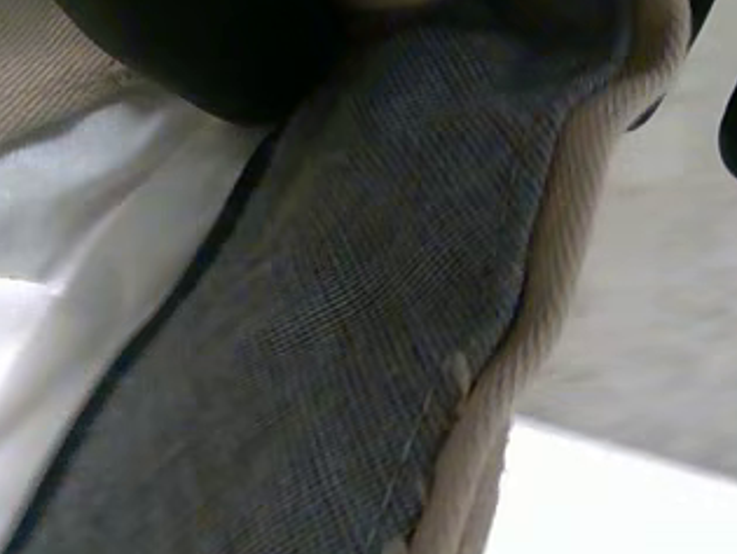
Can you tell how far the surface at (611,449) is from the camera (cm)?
48.3 centimetres.

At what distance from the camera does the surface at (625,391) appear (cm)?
49.7 centimetres.

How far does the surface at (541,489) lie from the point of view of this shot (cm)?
43.6 centimetres.

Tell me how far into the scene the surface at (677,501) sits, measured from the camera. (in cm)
44.1 centimetres.

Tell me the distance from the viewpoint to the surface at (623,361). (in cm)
49.5 centimetres.

